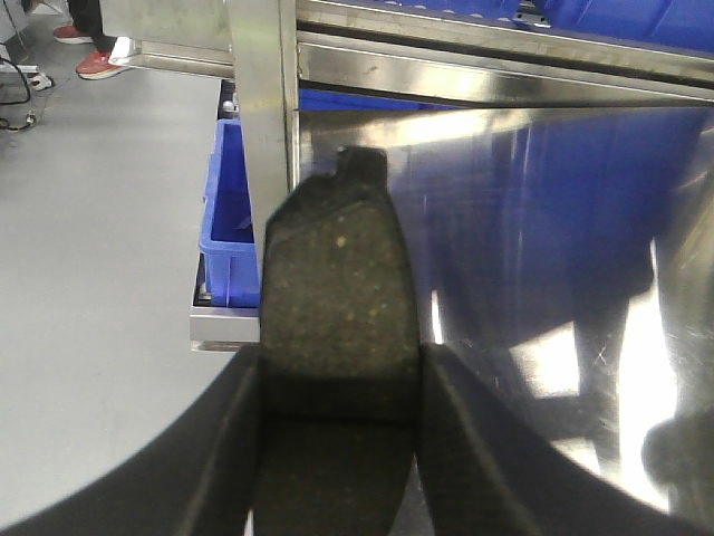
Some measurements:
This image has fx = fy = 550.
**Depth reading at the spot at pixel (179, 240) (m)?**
~1.54 metres.

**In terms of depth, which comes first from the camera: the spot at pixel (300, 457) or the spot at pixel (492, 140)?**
The spot at pixel (300, 457).

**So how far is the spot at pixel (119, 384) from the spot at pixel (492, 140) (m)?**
~1.01 metres.

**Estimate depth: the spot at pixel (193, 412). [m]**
~0.09 metres.

